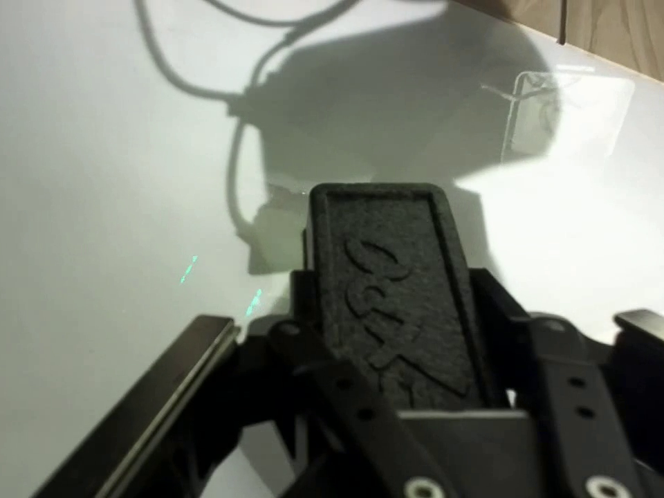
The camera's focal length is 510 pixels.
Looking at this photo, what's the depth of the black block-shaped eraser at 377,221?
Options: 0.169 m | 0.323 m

0.169 m

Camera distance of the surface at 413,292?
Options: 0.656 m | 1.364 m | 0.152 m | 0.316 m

0.152 m

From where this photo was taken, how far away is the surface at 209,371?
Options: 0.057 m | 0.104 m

0.104 m

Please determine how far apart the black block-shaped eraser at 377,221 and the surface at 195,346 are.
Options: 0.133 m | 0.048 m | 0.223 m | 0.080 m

0.080 m

